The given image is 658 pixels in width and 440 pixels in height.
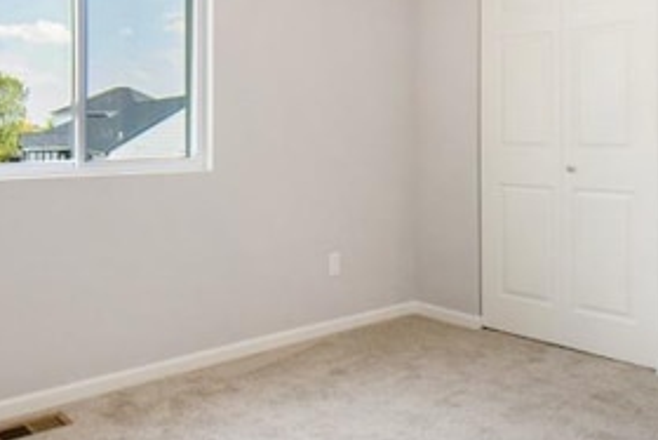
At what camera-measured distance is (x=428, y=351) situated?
3718mm

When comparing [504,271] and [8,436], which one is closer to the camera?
[8,436]

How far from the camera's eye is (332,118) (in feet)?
12.7

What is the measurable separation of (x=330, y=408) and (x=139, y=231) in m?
1.08

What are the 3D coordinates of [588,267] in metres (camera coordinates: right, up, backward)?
(1.26, -0.22, -3.76)

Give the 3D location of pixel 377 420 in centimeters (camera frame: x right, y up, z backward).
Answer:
(17, -75, -283)

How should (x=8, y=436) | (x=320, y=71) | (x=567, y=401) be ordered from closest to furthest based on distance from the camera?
(x=8, y=436) → (x=567, y=401) → (x=320, y=71)

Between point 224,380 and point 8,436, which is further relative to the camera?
point 224,380

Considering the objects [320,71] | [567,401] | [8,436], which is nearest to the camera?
[8,436]

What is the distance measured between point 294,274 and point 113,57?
146cm

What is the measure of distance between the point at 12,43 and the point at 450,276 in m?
2.74

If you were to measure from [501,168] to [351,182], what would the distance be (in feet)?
2.69

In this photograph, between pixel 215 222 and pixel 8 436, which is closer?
pixel 8 436

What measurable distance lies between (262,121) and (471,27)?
4.58 ft

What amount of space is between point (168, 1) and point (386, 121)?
153cm

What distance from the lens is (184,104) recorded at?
3300 millimetres

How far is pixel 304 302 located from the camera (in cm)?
382

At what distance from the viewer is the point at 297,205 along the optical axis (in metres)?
3.73

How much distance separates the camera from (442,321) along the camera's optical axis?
432 cm

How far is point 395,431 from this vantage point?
8.94ft

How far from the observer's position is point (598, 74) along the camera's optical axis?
363 centimetres

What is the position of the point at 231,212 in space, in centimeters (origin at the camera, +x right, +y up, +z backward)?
(-48, 4, -342)

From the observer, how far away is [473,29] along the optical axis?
4.06m
